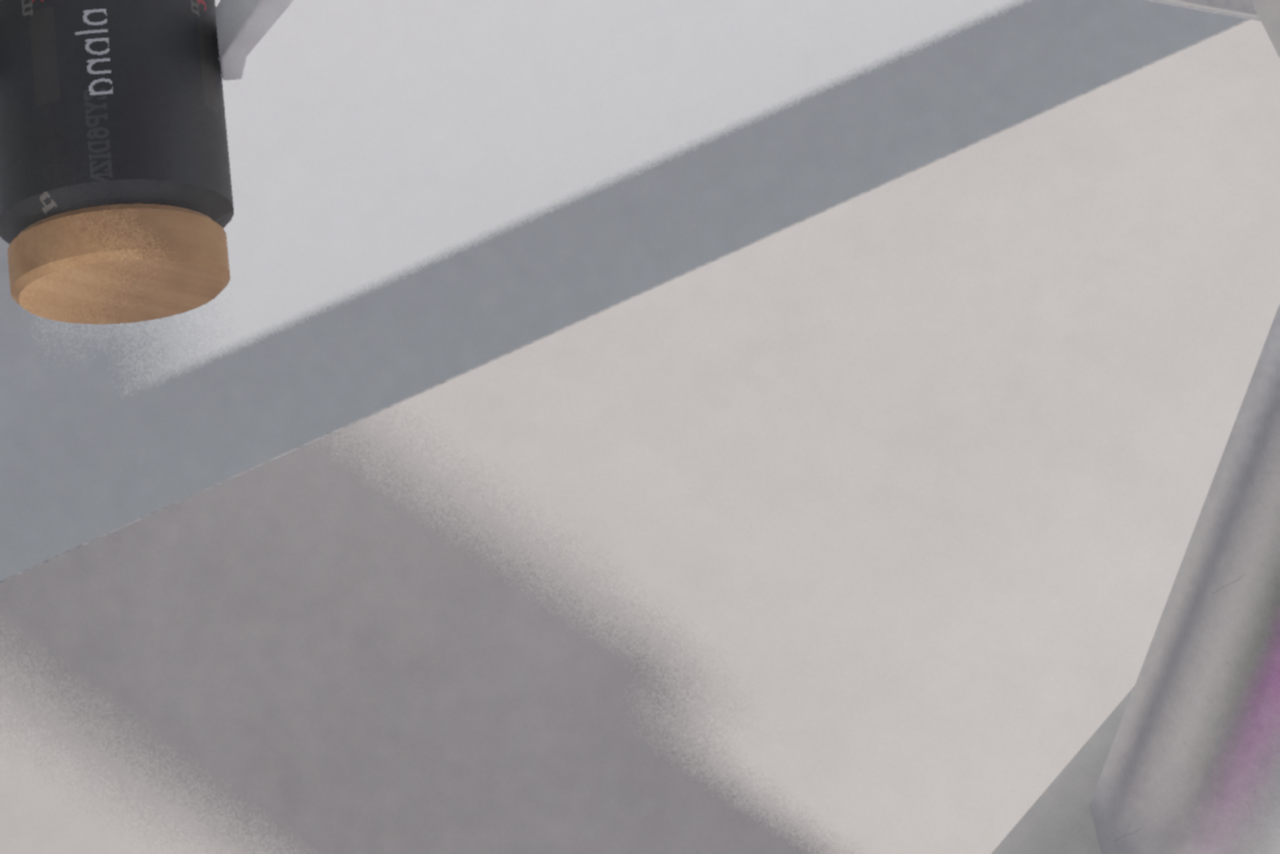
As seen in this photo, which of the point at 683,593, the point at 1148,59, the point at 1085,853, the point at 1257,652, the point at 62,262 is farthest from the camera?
the point at 1148,59

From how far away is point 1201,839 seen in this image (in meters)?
0.870

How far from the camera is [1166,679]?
0.853 metres

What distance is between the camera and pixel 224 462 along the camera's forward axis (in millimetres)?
1413

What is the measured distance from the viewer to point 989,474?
4.174 feet

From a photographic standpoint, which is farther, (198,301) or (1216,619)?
(198,301)

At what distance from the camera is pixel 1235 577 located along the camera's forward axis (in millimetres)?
799

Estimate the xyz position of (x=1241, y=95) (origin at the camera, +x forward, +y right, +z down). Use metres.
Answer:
(1.359, 0.203, -0.112)

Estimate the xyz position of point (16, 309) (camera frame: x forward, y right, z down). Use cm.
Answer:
(128.4, -19.9, -3.7)

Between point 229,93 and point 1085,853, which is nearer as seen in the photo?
point 1085,853

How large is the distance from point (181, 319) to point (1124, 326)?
12.23 inches

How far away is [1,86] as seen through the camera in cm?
104.2

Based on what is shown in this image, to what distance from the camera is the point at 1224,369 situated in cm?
129.6

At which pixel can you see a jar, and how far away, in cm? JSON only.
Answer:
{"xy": [113, 158], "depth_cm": 102.4}

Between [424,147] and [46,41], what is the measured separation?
30.8cm

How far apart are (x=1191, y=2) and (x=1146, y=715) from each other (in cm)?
24.8

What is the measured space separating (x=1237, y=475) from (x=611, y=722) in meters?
0.458

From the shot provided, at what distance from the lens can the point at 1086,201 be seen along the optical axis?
1.333 metres
